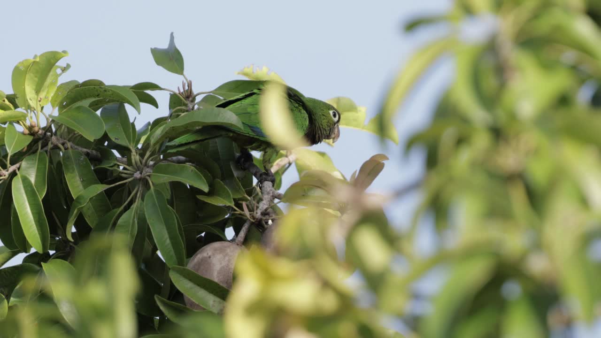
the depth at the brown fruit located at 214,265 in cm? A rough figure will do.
Roughly 97 centimeters.

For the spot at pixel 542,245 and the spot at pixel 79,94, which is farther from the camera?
The spot at pixel 79,94.

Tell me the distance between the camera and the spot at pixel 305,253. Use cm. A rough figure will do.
Roughly 61 centimeters.

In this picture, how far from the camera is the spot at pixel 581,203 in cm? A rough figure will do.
Roughly 58 centimeters.

